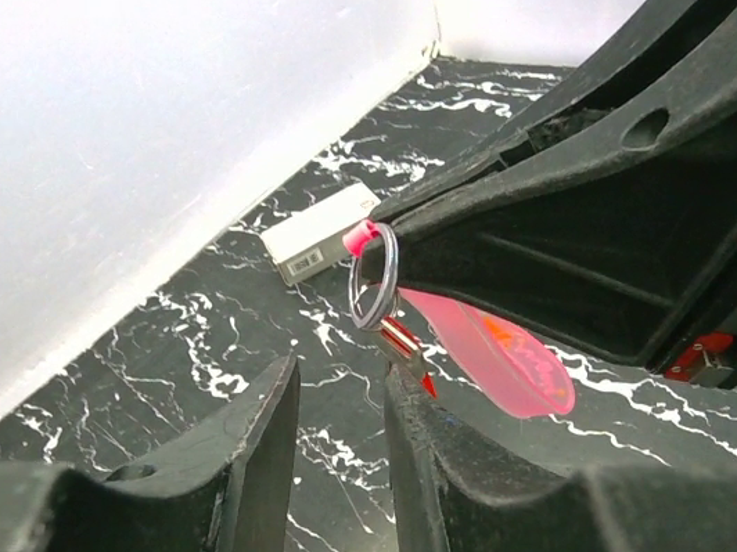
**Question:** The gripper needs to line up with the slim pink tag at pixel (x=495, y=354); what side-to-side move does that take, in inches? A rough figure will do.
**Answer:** 2 to the right

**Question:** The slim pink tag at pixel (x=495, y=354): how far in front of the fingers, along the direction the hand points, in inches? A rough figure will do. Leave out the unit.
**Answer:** 1

